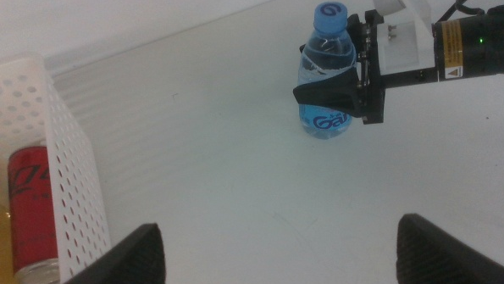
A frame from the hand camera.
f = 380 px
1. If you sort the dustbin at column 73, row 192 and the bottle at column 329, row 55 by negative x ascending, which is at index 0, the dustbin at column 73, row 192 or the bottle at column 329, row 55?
the bottle
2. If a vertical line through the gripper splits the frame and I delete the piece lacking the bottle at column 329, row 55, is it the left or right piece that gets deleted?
left
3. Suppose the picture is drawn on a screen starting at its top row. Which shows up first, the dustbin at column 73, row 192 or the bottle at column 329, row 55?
the bottle
